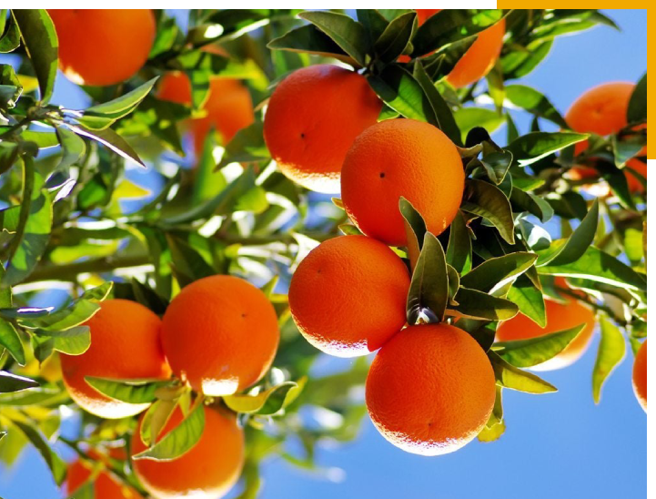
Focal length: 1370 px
(1) Kindly provide the distance between the orange at 430,389 and the small green leaf at 39,46.
Solution: 0.311m
(2) Ignore everything else; how wide is the orange at 430,389?
Solution: 0.071m
(3) Which is closer to the camera if you compare the green leaf at 599,269 and the orange at 430,389?
Solution: the orange
